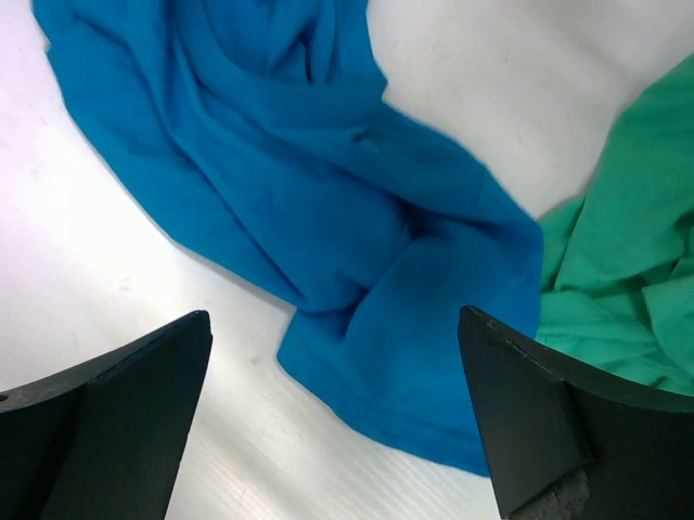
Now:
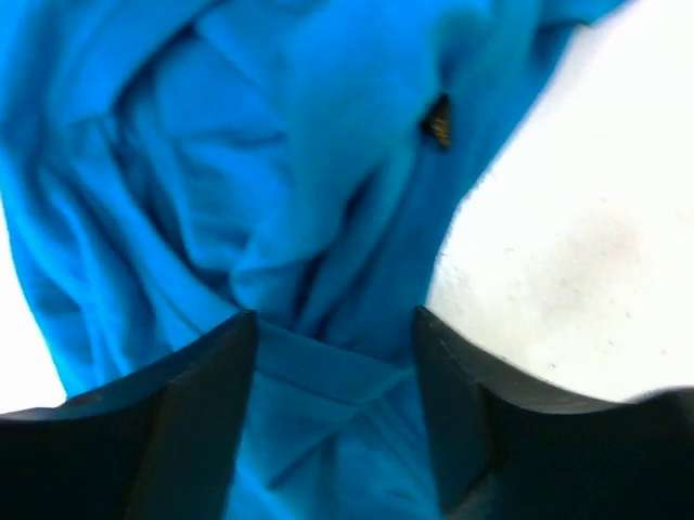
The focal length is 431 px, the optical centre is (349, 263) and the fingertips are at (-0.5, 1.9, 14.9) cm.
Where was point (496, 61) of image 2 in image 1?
out of view
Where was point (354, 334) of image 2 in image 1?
[347, 75]
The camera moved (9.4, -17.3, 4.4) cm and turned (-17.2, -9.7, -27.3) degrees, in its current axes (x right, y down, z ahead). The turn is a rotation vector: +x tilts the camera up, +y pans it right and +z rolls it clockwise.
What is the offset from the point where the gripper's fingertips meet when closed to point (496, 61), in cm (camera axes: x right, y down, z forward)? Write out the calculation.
Match in image 1: out of view, so can't triangulate
Depth: about 13.3 cm
Right of the camera = (x - centre x) * depth / focal length = (496 - 349) * 13.3 / 431 = 4.5 cm
Down from the camera = (y - centre y) * depth / focal length = (61 - 263) * 13.3 / 431 = -6.2 cm
From the fingertips = (right, down, depth) - fingertips = (4.5, -6.2, 13.3) - (-0.5, 1.9, 14.9) = (5.0, -8.1, -1.6) cm
Between the fingers? no
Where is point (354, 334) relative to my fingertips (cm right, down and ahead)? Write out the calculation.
Match in image 1: (347, 75)
Lens distortion: small
Without the rotation = (347, 75) rotated by (17.2, 9.7, 27.3) degrees = (570, -68)
Disparity in y = -68 - 334 = -402 px
Pixels from centre = -68 - 263 = -331 px
Depth = (focal length * move down - pixels from centre * move ahead) / disparity = (431 * (-17.3) - (-331) * 4.4) / (-402) = (-7456.3 - (-1456.4)) / (-402) = -5999.9 / (-402) = 14.9 cm
Right of the camera = (x - centre x) * depth / focal length = (354 - 349) * 14.9 / 431 = 0.2 cm
Down from the camera = (y - centre y) * depth / focal length = (334 - 263) * 14.9 / 431 = 2.5 cm
From the fingertips = (right, down, depth) - fingertips = (0.2, 2.5, 14.9) - (-0.5, 1.9, 14.9) = (0.7, 0.6, 0.0) cm
Between the fingers? yes
